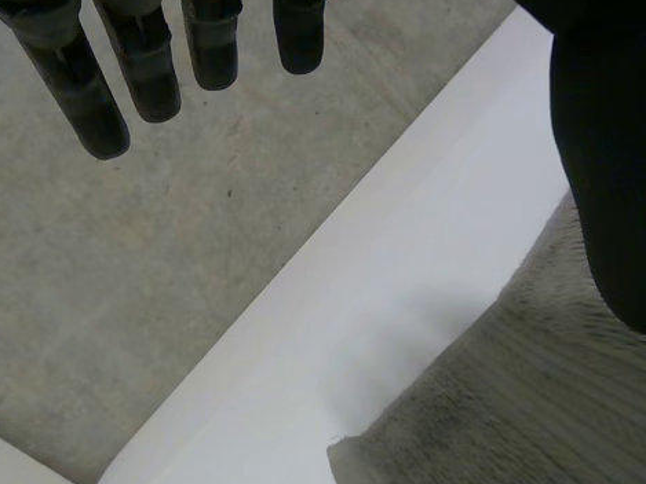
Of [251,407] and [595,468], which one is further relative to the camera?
[251,407]

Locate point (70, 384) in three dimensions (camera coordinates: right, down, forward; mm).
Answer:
(-276, 156, 579)

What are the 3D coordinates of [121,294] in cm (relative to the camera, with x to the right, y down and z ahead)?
(-21.8, 5.8, 58.0)

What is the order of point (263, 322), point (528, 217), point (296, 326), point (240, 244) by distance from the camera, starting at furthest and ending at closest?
point (240, 244), point (263, 322), point (296, 326), point (528, 217)

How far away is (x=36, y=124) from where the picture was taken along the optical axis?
0.539 m

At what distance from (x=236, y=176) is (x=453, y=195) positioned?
0.287 meters

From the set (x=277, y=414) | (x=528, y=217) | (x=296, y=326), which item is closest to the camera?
(x=528, y=217)

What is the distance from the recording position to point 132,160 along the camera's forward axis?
565mm

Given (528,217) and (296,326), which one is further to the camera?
(296,326)

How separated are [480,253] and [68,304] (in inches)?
17.84

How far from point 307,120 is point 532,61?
9.53 inches

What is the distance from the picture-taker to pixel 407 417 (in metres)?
0.239

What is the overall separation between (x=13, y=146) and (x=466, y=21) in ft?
1.663

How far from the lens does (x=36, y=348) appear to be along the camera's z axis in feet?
1.856

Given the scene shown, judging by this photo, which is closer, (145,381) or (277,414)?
(277,414)

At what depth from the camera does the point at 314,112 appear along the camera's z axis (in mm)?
605

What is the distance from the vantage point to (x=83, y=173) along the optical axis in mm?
555

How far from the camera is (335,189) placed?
62.2 centimetres

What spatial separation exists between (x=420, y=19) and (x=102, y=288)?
0.460m

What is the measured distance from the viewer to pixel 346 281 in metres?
0.422

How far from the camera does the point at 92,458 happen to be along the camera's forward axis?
0.594m

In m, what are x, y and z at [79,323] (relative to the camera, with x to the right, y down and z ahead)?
(-0.263, 0.088, 0.574)

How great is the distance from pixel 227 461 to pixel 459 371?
7.74 inches
